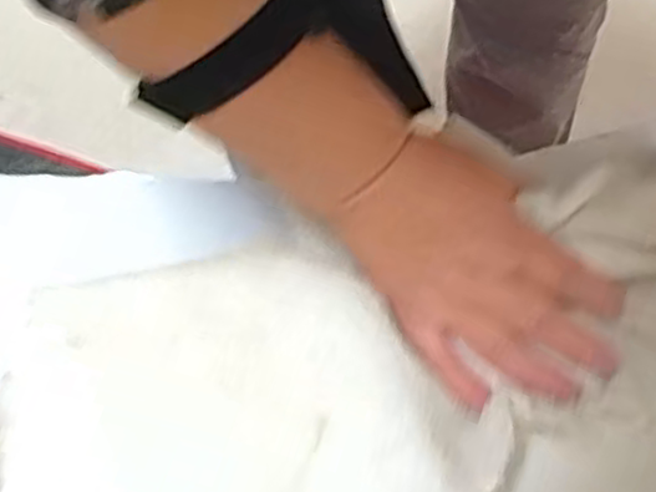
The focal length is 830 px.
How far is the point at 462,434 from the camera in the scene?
347mm

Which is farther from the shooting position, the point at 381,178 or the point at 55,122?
the point at 55,122

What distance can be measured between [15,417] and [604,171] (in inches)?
11.15

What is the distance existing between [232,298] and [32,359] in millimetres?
94

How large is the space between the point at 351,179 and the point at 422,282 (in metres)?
0.056

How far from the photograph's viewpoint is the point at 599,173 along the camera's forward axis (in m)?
0.377

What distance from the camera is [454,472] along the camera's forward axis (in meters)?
0.334

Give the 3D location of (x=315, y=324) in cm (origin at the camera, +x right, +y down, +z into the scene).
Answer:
(-0.4, 3.4, 36.8)

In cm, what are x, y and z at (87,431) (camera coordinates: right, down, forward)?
(-9.9, 7.8, 38.1)

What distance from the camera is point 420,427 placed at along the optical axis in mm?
340

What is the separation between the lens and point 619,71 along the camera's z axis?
3.735ft

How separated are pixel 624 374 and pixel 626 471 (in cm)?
4.2

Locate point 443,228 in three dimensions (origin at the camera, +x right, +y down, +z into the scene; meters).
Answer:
(0.052, -0.008, 0.364)

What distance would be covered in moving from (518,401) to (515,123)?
41.9 cm

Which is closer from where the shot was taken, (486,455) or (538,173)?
(486,455)

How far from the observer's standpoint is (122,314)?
0.392 m

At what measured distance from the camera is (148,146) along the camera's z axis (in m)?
1.022

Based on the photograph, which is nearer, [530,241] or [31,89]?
[530,241]

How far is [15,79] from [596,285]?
95.4 centimetres

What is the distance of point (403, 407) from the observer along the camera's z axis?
0.344 m

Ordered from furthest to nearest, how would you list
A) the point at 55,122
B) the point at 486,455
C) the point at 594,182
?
1. the point at 55,122
2. the point at 594,182
3. the point at 486,455

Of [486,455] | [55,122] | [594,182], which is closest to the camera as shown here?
[486,455]

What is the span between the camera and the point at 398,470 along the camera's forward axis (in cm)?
33.7
